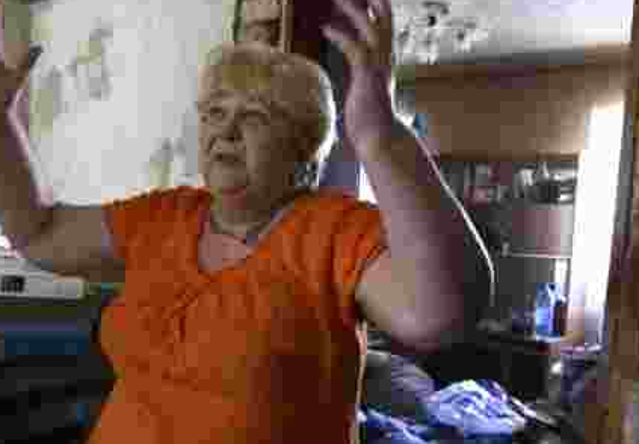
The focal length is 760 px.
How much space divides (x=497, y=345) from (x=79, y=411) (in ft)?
10.2

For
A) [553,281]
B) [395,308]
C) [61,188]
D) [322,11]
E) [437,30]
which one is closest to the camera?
[395,308]

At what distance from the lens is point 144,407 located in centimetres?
95

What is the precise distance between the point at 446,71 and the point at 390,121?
170 inches

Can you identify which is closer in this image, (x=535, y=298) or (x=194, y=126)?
(x=194, y=126)

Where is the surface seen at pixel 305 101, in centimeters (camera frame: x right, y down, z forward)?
(-2, -15, 98)

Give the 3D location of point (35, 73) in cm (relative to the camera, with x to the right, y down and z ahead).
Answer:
(-88, -46, 229)

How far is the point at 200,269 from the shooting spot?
0.97 m

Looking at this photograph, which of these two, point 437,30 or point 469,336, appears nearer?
point 469,336

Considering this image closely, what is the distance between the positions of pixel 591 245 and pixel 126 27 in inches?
128

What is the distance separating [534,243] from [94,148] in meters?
3.26

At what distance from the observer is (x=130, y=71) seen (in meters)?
2.03

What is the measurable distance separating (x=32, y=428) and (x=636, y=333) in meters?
1.27

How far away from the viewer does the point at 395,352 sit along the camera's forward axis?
379 cm

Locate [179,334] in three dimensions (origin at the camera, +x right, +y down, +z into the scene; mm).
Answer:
(-176, 140, 918)

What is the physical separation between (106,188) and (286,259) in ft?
4.33

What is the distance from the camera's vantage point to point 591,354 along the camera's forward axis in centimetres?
414

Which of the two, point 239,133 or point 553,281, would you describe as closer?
point 239,133

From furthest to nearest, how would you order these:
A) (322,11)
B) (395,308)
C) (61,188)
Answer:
(61,188), (322,11), (395,308)

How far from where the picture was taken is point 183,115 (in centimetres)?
190

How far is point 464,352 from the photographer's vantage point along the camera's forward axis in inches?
176

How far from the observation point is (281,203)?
995 mm

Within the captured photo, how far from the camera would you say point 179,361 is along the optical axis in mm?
909
